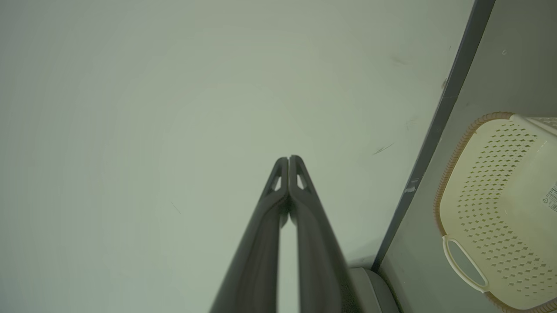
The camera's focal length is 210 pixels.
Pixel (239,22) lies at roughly 36.4 cm from the camera.
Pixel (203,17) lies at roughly 35.1 cm from the camera.
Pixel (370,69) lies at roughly 45.2 cm from the camera.
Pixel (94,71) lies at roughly 36.2 cm from the camera.
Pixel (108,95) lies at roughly 38.5 cm from the camera.
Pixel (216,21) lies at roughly 35.8 cm from the camera.
